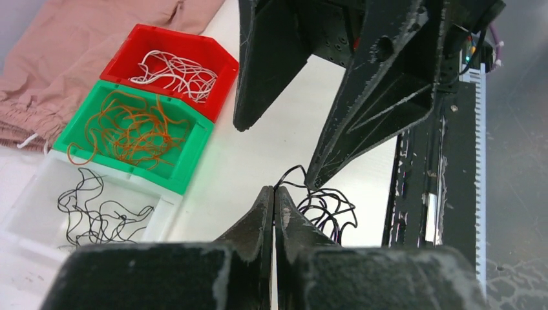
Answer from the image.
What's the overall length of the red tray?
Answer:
Best guess, 7.2 inches.
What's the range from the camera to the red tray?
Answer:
Roughly 18.2 inches from the viewpoint.
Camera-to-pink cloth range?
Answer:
20.5 inches.
